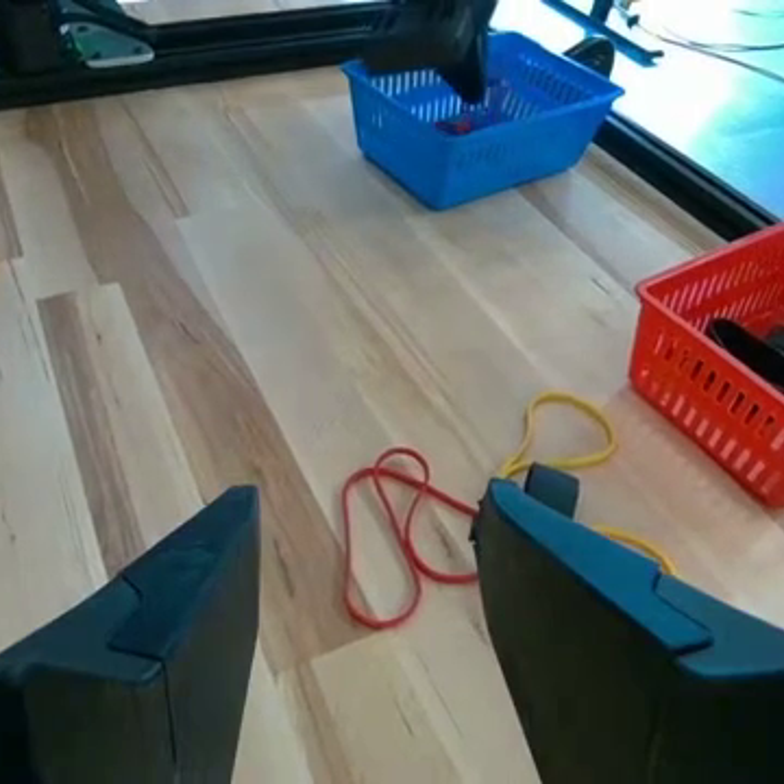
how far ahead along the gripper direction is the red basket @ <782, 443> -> roughly 0.16 metres
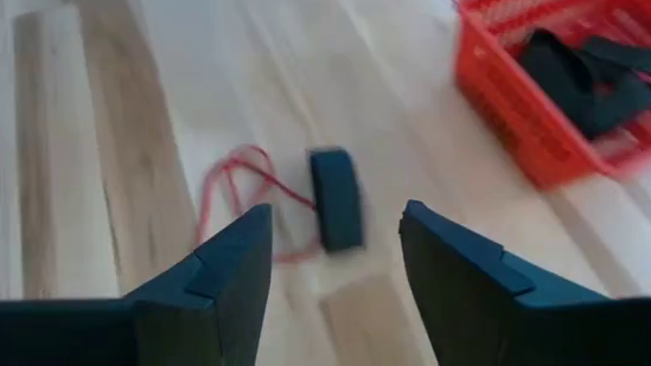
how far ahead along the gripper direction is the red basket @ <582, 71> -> roughly 0.12 metres
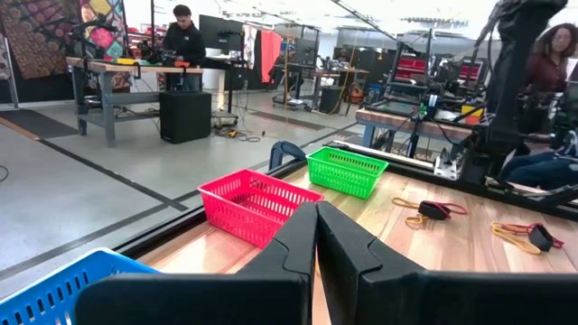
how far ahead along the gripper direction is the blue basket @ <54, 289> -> roughly 0.09 metres
